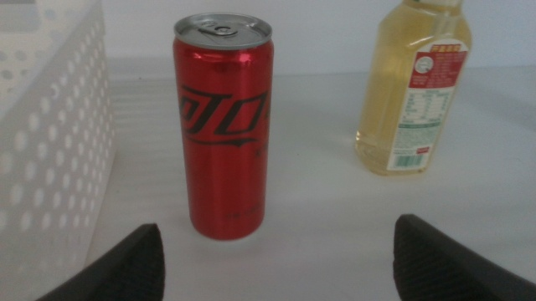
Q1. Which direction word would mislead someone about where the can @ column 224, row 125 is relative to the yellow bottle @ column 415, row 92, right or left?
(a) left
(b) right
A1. (b)

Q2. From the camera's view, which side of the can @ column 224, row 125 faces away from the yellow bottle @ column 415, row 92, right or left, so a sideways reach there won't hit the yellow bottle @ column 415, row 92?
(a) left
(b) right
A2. (a)

